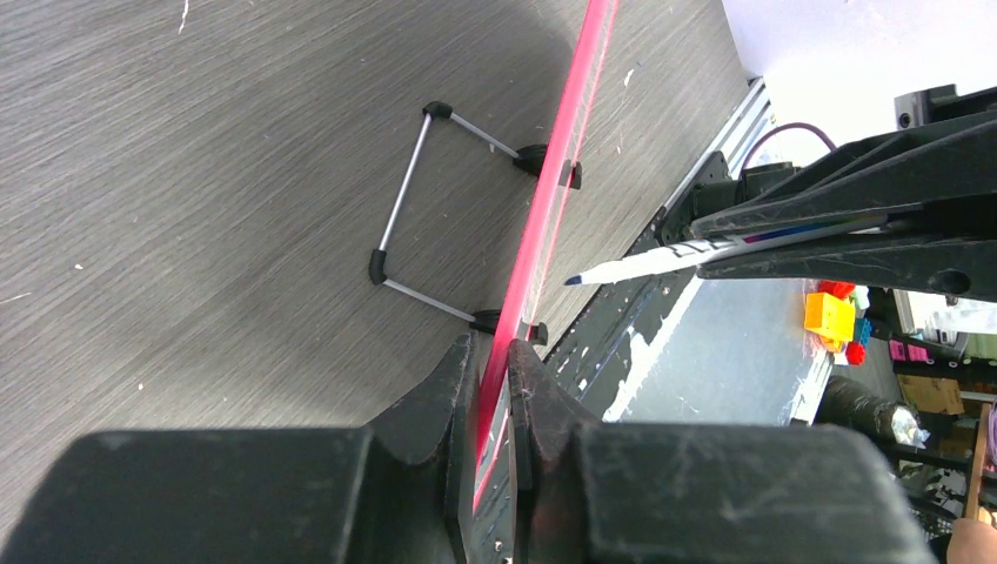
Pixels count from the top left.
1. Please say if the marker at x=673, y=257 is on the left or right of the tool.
right
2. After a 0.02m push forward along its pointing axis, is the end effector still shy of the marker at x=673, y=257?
yes
